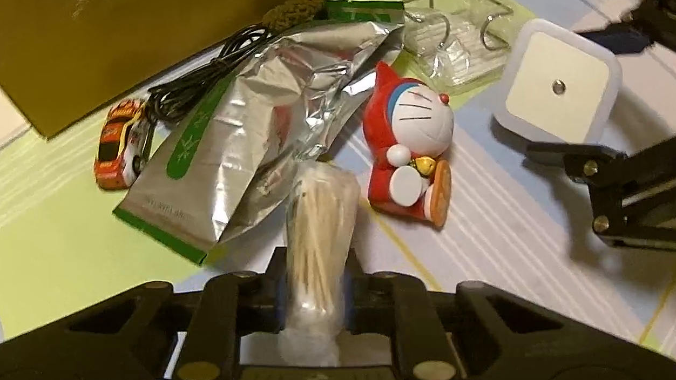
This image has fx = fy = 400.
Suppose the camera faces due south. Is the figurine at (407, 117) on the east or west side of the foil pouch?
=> west
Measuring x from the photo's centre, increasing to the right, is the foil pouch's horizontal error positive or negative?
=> negative
